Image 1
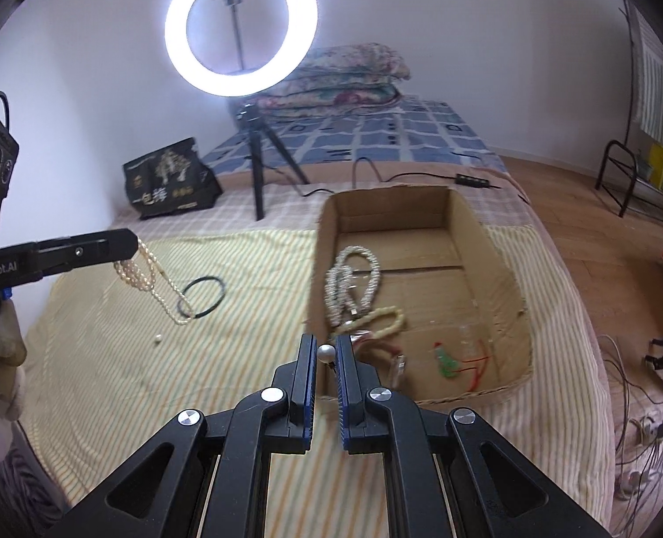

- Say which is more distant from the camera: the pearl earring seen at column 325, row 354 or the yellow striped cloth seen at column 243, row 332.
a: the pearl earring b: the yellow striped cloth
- b
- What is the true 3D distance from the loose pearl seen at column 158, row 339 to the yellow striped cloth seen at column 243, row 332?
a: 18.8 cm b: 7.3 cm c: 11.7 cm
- c
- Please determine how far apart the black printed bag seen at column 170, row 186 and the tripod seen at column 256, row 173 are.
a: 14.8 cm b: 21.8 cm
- b
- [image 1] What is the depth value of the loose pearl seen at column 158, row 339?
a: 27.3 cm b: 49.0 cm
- a
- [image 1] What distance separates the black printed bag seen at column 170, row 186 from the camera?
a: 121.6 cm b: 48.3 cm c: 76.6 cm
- b
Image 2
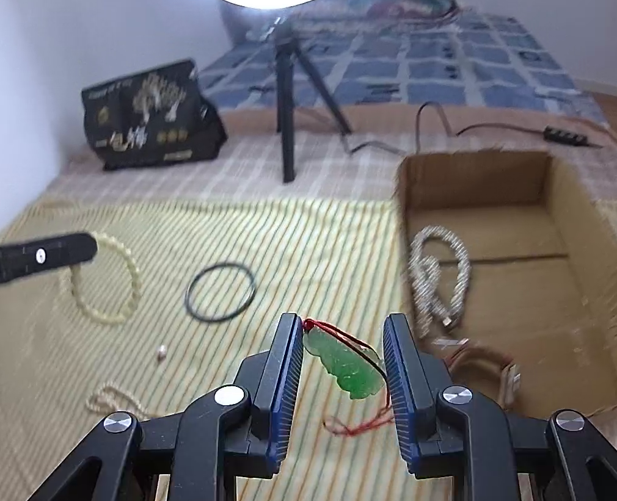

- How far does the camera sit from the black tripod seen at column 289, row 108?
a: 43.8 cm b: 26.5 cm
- a
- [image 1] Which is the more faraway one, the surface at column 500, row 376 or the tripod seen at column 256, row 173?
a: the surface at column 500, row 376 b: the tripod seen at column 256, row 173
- b
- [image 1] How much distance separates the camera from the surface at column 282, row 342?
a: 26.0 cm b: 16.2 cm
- a
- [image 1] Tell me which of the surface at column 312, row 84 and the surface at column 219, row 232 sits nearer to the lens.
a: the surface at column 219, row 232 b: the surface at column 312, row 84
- a
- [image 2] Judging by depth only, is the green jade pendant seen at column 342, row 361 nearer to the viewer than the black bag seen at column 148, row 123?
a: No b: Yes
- b
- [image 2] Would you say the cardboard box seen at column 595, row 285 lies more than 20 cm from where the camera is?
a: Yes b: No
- a
